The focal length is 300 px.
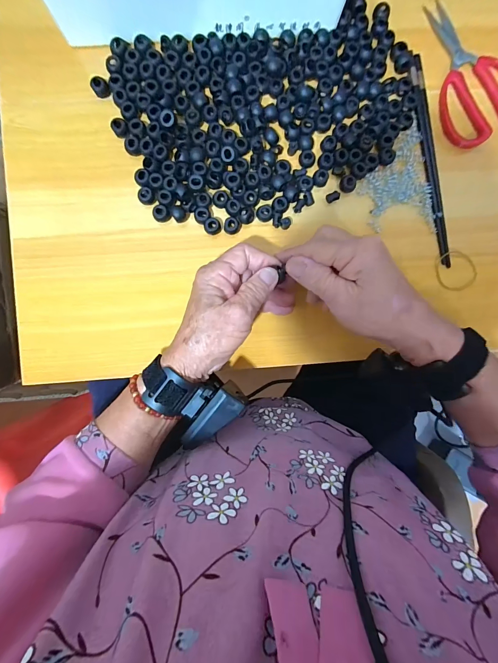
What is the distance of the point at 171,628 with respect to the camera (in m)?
0.153

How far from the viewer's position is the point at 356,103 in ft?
1.047

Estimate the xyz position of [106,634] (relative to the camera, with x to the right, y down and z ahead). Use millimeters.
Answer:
(-78, 166, 162)

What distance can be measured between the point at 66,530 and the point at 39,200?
0.320m

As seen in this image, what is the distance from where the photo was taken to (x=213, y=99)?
1.021ft

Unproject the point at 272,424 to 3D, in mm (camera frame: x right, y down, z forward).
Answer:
(28, 113, 358)

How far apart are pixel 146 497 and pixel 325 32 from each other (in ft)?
1.643

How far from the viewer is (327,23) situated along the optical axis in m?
0.312

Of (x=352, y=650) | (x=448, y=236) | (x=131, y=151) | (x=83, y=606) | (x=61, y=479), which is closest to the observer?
(x=352, y=650)

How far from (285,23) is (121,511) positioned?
49.6 cm

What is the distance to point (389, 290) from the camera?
0.225 metres

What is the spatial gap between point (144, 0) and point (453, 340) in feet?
1.393

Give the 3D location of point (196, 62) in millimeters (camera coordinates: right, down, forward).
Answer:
(-55, -282, 310)

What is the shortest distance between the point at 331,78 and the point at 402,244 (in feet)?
0.642

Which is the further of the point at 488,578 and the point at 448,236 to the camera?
the point at 448,236

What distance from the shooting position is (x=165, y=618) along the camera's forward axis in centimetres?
15.6

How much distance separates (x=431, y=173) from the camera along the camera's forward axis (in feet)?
1.096

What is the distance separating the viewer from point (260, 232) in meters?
0.330

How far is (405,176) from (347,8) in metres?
0.188

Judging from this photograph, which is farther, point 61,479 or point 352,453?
point 352,453

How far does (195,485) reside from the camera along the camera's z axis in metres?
0.245

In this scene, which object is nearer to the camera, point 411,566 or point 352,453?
point 411,566

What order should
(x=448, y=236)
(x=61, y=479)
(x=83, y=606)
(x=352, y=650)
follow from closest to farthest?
(x=352, y=650) < (x=83, y=606) < (x=61, y=479) < (x=448, y=236)
